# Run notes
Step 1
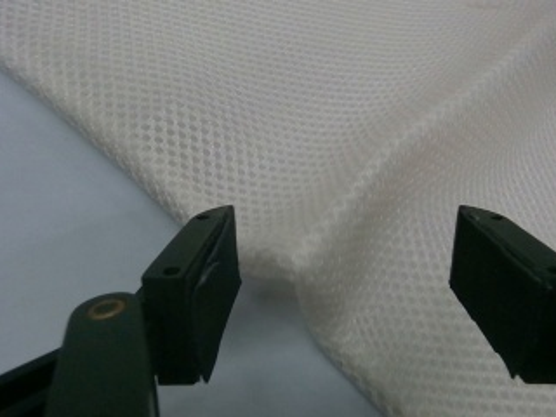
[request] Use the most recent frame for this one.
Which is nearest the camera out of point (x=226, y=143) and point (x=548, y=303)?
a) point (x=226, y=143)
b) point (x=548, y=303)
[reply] b
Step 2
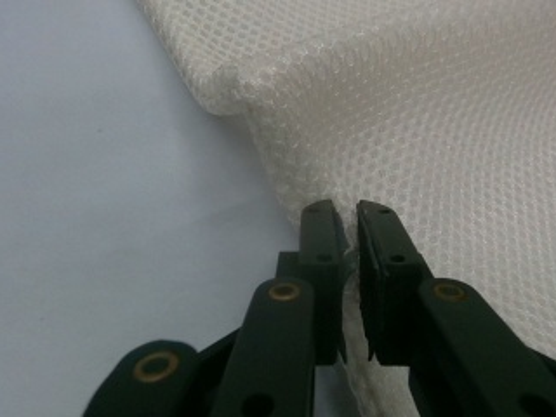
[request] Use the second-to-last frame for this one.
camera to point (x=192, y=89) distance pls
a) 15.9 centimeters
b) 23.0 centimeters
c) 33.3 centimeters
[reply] a
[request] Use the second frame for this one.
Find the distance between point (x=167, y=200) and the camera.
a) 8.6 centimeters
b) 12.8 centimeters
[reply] b
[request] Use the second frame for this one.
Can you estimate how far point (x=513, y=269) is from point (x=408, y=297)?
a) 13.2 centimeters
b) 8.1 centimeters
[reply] b
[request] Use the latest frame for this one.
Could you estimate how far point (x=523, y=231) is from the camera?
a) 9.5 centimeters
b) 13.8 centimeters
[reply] b
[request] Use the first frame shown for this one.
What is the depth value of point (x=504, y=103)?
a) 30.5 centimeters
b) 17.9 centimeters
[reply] b
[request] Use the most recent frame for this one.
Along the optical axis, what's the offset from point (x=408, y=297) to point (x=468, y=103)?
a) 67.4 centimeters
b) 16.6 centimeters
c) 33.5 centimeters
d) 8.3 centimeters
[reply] d
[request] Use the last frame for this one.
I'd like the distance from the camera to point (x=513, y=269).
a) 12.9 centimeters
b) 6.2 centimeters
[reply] a
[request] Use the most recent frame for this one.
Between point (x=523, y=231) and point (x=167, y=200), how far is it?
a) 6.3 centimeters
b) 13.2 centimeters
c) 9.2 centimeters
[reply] b
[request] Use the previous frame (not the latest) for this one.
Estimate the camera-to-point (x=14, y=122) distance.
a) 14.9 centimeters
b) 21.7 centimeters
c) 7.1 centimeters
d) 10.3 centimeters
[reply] a
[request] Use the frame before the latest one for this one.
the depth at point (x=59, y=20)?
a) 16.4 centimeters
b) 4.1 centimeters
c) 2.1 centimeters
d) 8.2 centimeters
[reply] a
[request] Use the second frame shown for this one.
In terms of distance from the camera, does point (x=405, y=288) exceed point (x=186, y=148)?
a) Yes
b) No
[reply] b
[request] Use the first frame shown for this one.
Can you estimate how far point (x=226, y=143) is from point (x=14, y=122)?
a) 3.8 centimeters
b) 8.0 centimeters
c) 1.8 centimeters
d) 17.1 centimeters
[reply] b
